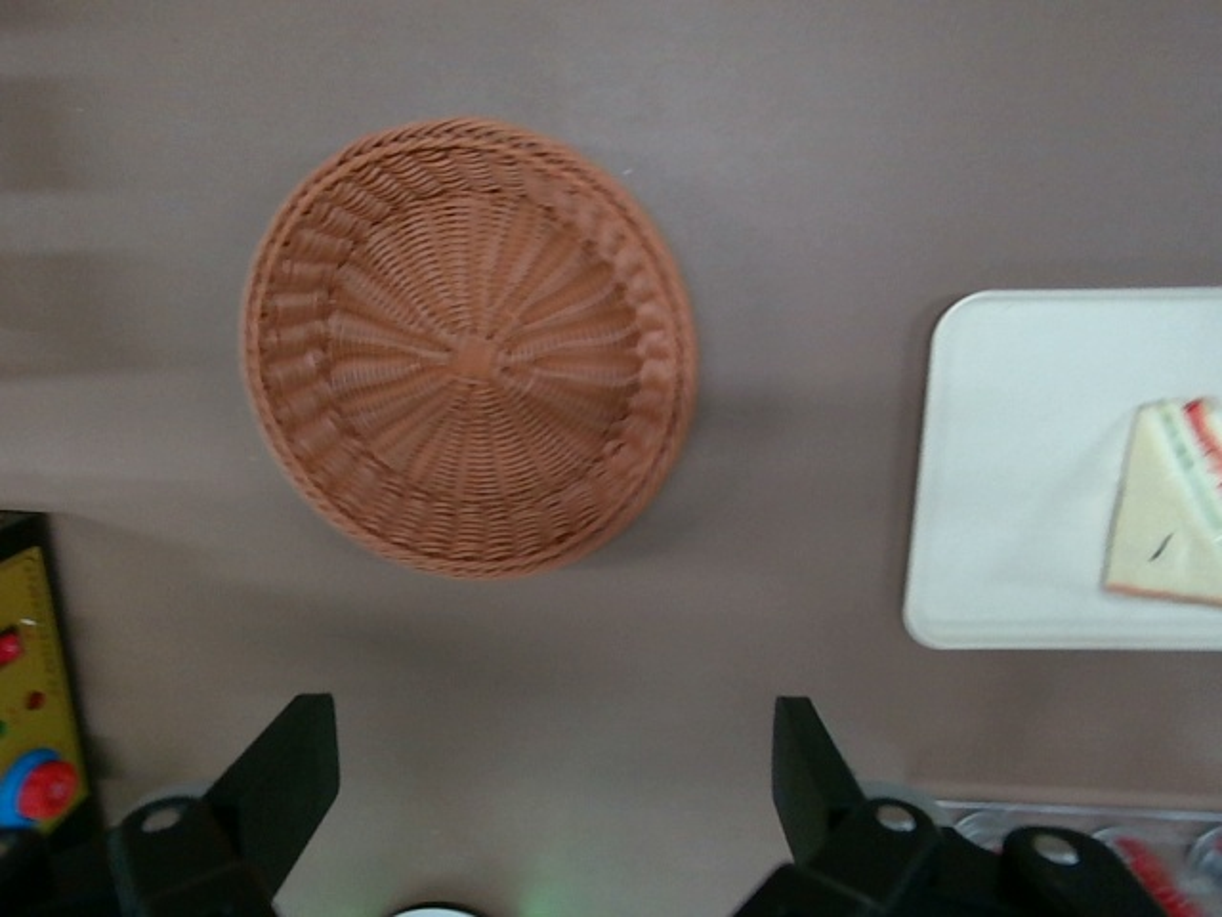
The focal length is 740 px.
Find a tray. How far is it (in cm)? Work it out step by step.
Location: (1011, 461)
Edge pixels: (1062, 291), (1062, 646)
Size in the image = 646 - 291 = 355 px
True size ≈ 26.9 cm
Distance = focal length · true size / size in the image = 740 · 26.9 / 355 = 56.1 cm
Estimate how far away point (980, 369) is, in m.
0.512
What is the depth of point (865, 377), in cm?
51.8
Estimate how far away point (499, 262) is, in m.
0.491
